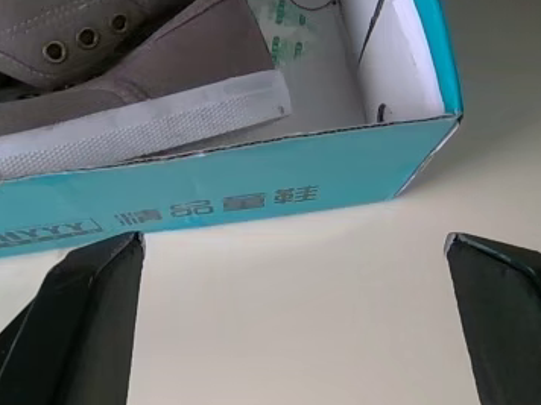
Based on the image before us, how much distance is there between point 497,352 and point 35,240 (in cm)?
19.0

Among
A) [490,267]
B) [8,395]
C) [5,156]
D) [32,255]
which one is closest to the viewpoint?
[8,395]

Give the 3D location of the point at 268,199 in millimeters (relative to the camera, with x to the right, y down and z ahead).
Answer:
(-1, -1, 222)

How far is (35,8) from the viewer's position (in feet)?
0.700

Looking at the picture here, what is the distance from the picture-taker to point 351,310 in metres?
0.236

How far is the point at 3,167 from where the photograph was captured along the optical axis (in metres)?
0.194

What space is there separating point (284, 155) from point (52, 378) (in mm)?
126

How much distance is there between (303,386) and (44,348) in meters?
0.173

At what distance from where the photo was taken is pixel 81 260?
0.273 ft

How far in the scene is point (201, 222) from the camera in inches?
9.41

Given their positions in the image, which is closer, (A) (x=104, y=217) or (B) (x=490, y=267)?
(B) (x=490, y=267)

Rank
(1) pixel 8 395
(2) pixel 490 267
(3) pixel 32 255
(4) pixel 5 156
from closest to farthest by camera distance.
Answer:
(1) pixel 8 395
(2) pixel 490 267
(4) pixel 5 156
(3) pixel 32 255

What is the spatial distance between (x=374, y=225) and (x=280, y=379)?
2.87 inches

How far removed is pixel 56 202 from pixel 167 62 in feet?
0.212

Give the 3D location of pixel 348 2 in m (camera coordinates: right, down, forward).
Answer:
(0.034, -0.089, 0.269)

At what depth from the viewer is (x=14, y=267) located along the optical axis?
0.808 ft

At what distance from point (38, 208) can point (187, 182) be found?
0.170ft

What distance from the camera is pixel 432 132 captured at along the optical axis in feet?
0.589

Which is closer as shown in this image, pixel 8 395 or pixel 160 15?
pixel 8 395

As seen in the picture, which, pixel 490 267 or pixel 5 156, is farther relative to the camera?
pixel 5 156

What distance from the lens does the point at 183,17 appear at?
223 mm

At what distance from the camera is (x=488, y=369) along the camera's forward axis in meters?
0.090

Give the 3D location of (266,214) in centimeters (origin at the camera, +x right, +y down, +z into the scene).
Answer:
(-0.2, 0.5, 24.2)
